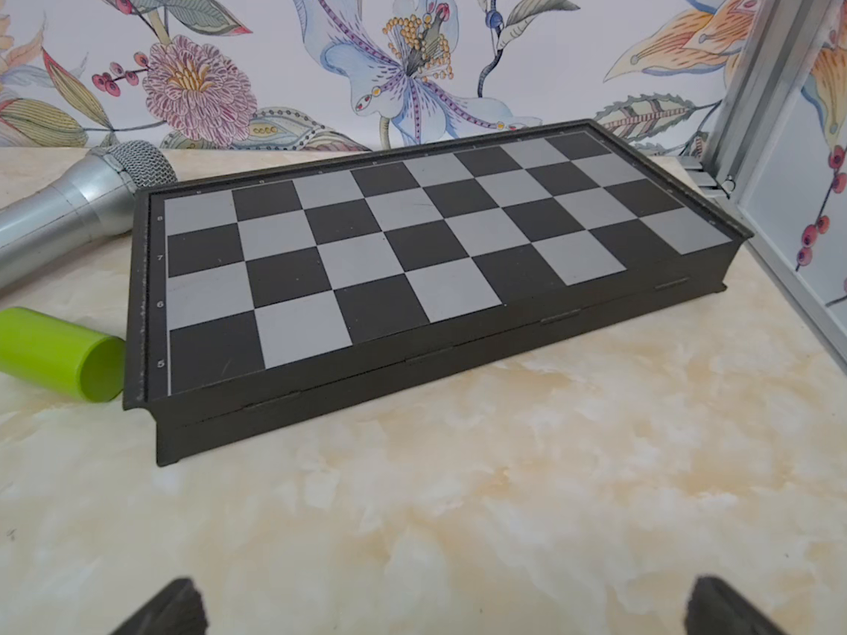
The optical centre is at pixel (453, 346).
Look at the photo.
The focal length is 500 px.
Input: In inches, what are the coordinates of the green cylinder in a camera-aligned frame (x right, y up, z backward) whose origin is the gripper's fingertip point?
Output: [-7.2, 1.7, -5.0]
